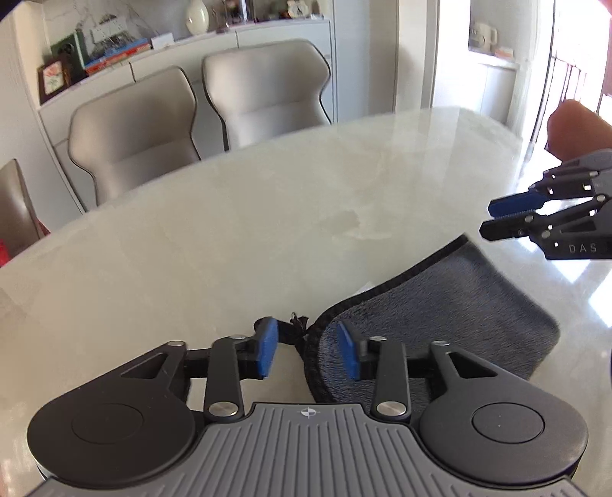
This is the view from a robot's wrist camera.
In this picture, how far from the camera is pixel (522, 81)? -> Approx. 136.0 cm
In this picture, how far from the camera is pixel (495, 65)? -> Approx. 128.0 cm
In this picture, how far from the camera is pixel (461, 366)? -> Approx. 7.9 cm
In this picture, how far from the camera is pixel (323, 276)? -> Approx. 25.8 cm
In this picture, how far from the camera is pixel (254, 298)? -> Approx. 24.6 cm
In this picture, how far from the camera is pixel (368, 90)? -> Approx. 124.7 cm
